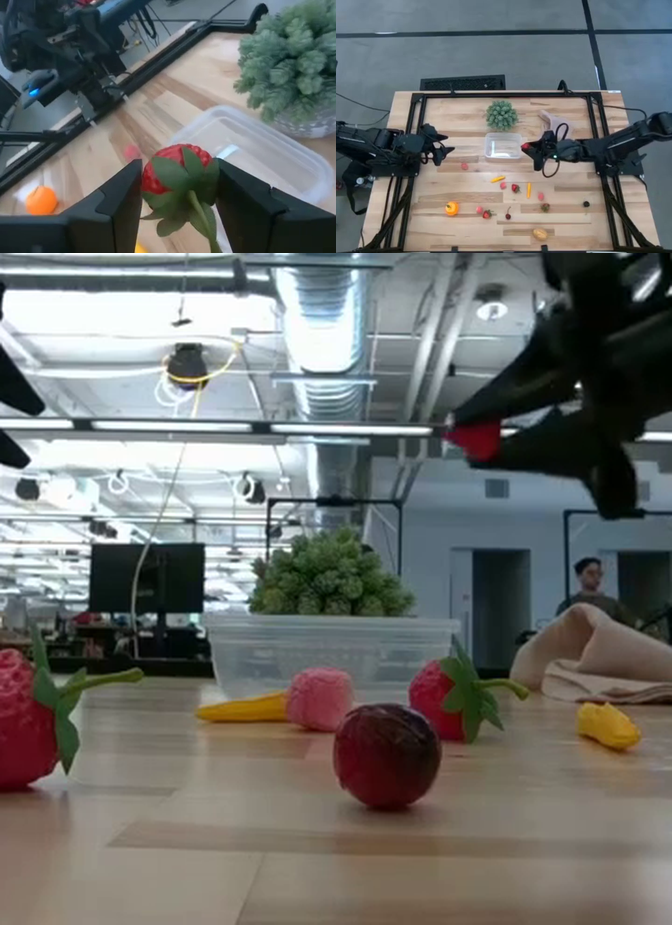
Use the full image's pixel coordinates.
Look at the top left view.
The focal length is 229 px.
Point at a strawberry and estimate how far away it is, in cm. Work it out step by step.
Pixel: (176, 169)
Endpoints: (143, 198), (215, 198)
Size in pixels = 215 - 143 = 72 px
Real size ~ 2.9 cm
Depth = focal length * real size / size in pixels = 229 * 2.9 / 72 = 9.2 cm
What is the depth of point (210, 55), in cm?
54.8
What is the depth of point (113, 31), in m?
0.957
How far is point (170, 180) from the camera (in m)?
0.086
